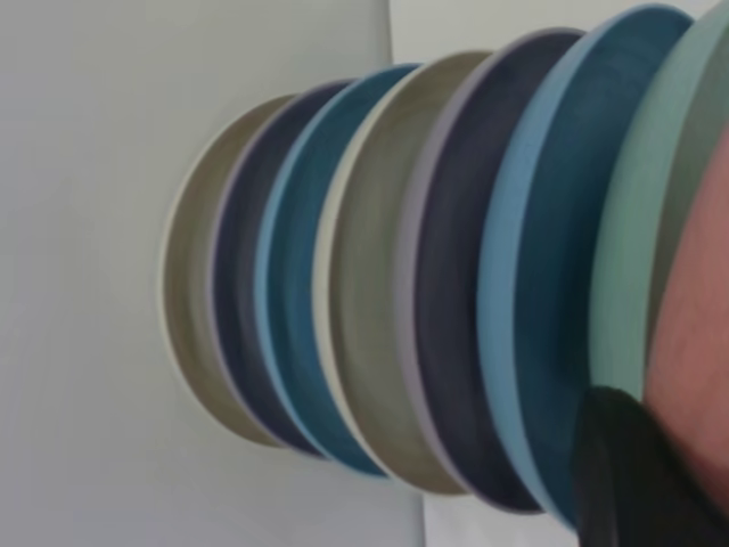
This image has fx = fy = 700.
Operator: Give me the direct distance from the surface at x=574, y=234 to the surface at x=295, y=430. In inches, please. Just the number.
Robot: 6.6
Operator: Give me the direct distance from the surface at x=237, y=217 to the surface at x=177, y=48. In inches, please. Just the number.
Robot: 6.4
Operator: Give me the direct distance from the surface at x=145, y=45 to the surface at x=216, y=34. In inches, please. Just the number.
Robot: 1.9
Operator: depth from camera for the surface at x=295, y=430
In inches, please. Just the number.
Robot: 12.9
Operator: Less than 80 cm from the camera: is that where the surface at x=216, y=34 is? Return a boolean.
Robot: True
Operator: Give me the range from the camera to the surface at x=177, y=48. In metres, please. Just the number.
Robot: 0.429
